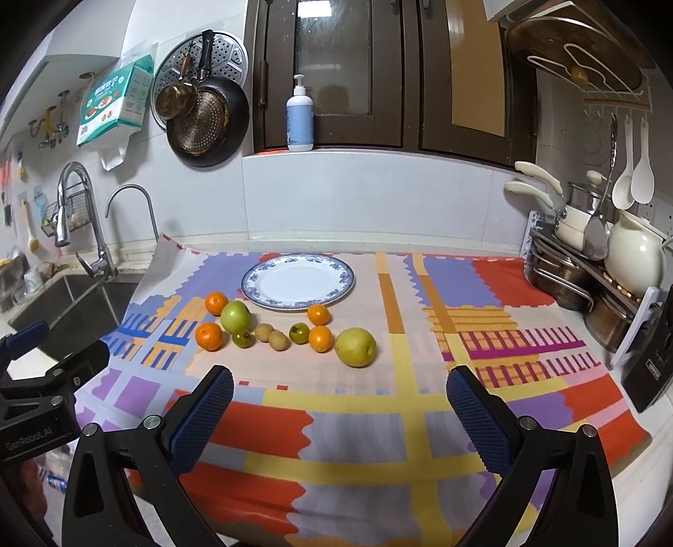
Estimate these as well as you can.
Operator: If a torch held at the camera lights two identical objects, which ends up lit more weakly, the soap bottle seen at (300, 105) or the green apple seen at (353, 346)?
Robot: The soap bottle.
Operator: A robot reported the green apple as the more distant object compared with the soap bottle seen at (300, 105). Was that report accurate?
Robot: No.
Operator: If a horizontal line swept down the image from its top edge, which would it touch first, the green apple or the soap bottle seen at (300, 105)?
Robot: The soap bottle.
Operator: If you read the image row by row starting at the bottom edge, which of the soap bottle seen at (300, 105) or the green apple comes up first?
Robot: The green apple.
